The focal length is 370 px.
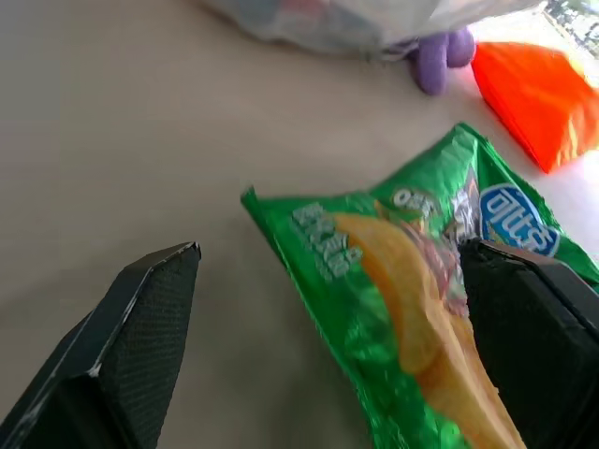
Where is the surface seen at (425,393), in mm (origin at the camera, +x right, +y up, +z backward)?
(38, -49, -105)

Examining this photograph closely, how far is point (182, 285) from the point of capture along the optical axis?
0.091m

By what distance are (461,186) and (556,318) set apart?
118mm

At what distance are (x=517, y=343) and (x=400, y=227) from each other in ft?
0.213

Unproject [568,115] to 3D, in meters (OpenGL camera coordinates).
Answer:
(0.240, 0.096, -0.318)

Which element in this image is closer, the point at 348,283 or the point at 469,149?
the point at 348,283

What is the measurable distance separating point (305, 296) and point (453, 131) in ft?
0.446

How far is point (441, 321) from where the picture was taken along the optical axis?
0.114 m

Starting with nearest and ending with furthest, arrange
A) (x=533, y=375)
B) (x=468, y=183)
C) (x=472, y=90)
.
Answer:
(x=533, y=375) → (x=468, y=183) → (x=472, y=90)

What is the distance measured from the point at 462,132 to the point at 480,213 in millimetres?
44

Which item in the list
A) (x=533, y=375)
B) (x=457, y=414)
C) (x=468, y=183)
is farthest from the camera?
(x=468, y=183)

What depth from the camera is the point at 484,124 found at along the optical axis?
0.335 metres

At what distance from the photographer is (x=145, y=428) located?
0.218ft

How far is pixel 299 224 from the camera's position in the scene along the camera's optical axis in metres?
0.123

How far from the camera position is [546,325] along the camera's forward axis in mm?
64

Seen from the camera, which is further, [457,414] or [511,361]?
[457,414]

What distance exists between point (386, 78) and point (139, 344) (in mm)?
286

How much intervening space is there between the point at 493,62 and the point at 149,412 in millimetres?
385

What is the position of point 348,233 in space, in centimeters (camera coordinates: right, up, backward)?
(1.8, -0.3, -12.4)

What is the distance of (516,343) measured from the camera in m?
0.073

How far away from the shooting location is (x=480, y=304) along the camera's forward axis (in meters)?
0.087

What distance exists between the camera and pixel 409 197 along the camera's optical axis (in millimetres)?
150

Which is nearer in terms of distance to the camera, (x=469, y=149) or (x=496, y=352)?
(x=496, y=352)
